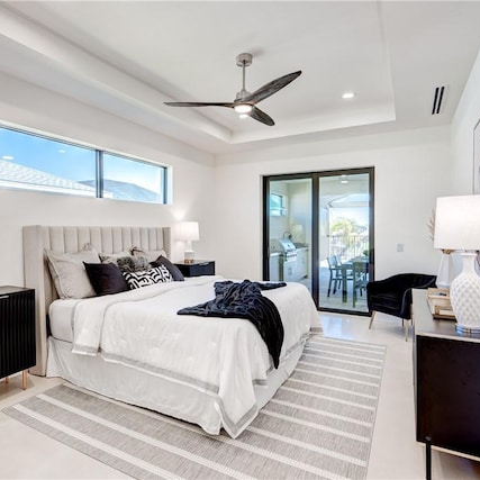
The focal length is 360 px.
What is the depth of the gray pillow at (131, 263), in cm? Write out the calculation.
Endpoints: (116, 263), (150, 263)
Physical size ≈ 38.3 cm
Size in pixels = 150 - 116 = 34 px
Depth = focal length · physical size / size in pixels = 360 · 38.3 / 34 = 405.5 cm
